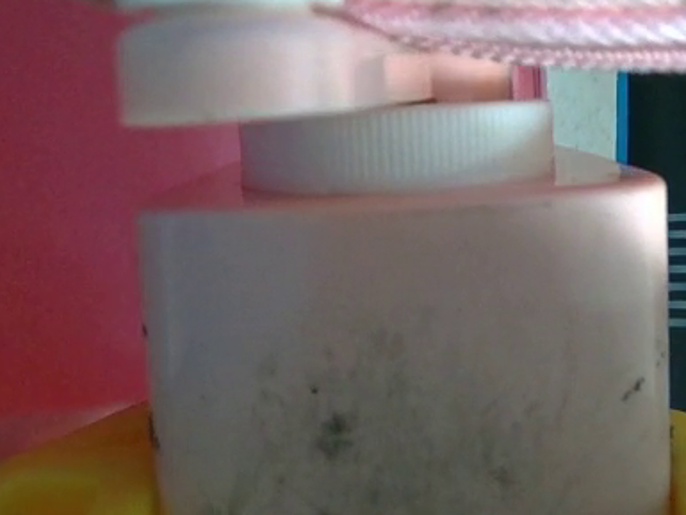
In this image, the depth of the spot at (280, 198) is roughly 6.2 centimeters.
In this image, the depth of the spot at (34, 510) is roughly 6.9 centimeters.
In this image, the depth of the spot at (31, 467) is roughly 7.5 centimeters.
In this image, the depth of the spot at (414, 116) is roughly 6.1 centimeters.
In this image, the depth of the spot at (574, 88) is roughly 60.5 centimeters.
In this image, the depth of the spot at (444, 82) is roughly 6.6 centimeters.
